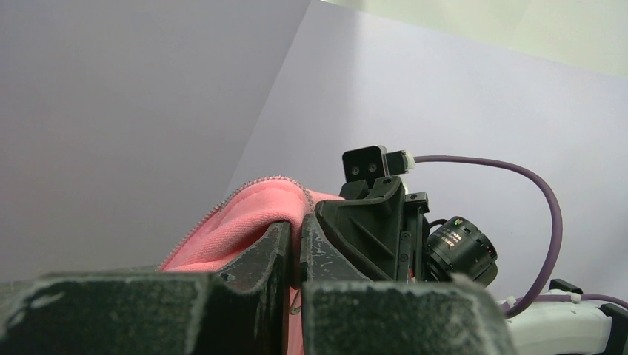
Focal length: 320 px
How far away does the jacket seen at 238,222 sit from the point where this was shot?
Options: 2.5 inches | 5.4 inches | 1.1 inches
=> 5.4 inches
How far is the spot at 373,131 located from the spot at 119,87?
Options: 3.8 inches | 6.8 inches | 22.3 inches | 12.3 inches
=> 22.3 inches
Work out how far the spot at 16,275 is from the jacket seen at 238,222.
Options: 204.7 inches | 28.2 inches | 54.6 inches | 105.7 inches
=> 28.2 inches
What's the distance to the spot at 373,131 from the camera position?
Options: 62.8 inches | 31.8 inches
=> 31.8 inches
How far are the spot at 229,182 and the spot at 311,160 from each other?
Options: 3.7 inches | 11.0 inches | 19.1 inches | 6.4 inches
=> 11.0 inches
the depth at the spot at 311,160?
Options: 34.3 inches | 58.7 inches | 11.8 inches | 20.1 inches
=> 34.3 inches
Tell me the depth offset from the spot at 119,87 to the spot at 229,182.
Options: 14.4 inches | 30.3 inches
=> 14.4 inches
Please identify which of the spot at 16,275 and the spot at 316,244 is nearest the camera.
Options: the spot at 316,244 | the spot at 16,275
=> the spot at 316,244
